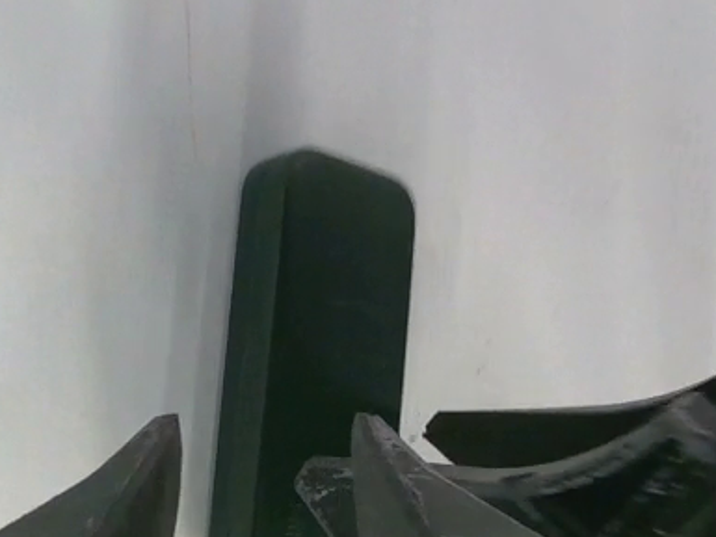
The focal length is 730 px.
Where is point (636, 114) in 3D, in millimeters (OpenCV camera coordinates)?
(174, -96, 490)

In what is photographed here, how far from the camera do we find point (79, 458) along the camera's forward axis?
0.221 meters

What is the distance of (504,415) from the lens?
0.271 metres

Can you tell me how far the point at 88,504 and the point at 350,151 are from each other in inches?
9.46

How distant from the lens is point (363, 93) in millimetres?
322

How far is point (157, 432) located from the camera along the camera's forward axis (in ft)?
0.412

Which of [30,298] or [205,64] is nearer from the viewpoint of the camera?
[30,298]

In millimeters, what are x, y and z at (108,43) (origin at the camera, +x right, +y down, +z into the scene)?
(-84, -75, 241)

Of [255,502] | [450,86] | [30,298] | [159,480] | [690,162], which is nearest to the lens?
[159,480]

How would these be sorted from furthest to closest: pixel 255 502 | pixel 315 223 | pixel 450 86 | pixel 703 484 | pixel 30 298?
pixel 450 86
pixel 315 223
pixel 255 502
pixel 30 298
pixel 703 484

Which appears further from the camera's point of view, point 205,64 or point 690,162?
point 690,162

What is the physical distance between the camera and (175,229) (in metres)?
0.253

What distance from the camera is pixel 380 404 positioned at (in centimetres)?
28.1

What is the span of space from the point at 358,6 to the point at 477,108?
8.5 centimetres

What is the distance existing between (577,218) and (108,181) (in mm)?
285

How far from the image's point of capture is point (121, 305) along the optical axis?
23.6 centimetres

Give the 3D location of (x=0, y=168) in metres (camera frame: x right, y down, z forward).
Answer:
(-0.109, -0.031, 0.213)

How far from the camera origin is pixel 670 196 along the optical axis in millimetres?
517

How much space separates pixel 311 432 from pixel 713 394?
0.421 feet

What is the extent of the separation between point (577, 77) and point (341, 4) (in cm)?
18.3

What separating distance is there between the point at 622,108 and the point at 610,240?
85 mm

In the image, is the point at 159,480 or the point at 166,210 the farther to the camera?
the point at 166,210

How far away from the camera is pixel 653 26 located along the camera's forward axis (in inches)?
20.26
